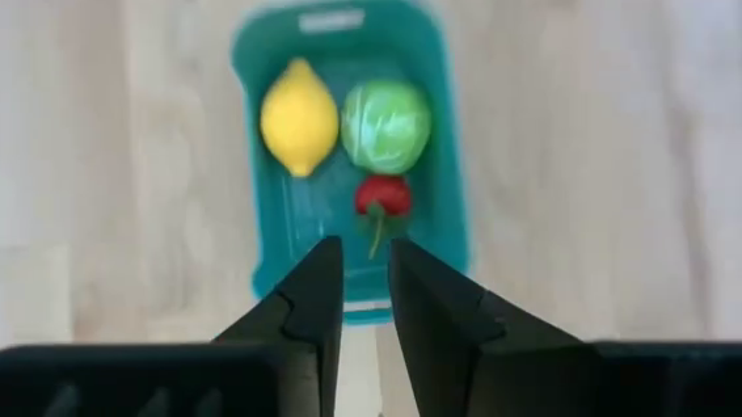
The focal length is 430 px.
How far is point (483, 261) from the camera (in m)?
0.241
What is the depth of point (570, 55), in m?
0.241
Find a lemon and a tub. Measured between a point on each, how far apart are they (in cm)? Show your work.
Lemon: pixel (299, 116), depth ≈ 19.9 cm
Tub: pixel (251, 101), depth ≈ 21.0 cm
Gap across the image ≈ 2.6 cm
Depth gap = 21.0 - 19.9 = 1.1 cm
Total distance = √(gap across the image² + depth gap²) = √(2.6² + 1.1²) = 2.8 cm
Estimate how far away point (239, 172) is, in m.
0.248
